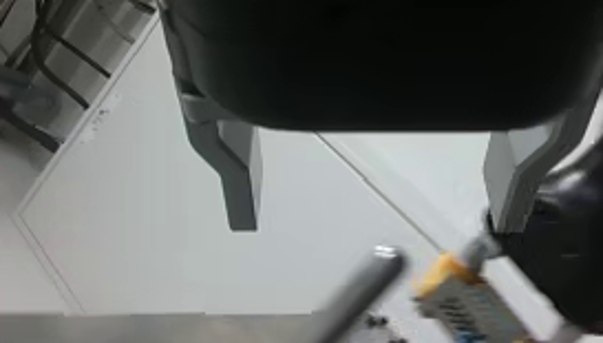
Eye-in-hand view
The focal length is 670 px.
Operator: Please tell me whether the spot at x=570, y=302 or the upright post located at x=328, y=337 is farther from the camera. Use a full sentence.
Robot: Of the two, the spot at x=570, y=302 and the upright post located at x=328, y=337, the farther is the spot at x=570, y=302.
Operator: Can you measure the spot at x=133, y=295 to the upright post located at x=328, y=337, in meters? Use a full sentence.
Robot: The estimated distance from the upright post located at x=328, y=337 to the spot at x=133, y=295 is 1.34 m.
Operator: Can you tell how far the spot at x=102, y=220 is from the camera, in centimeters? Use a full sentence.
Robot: The depth of the spot at x=102, y=220 is 155 cm.
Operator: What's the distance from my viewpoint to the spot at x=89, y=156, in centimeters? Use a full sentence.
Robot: From the lens, the spot at x=89, y=156 is about 161 cm away.
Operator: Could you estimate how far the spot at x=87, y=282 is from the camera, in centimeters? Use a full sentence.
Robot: The spot at x=87, y=282 appears at a camera distance of 154 cm.
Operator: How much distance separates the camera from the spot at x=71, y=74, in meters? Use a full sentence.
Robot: From where the picture was taken, the spot at x=71, y=74 is about 1.97 m away.
